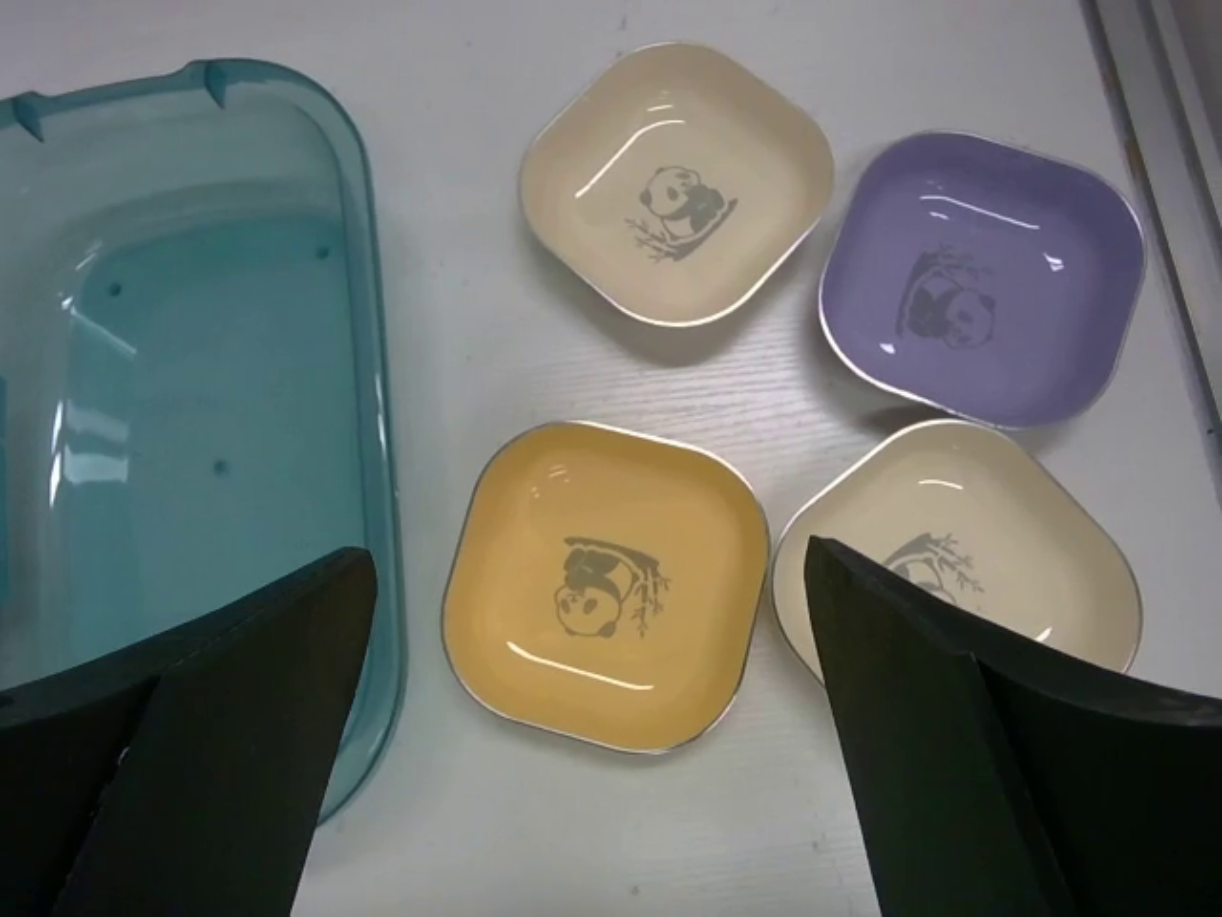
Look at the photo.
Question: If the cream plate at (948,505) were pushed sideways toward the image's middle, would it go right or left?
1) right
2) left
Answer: 2)

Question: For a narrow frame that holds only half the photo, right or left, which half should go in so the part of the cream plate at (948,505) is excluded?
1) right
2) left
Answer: 2)

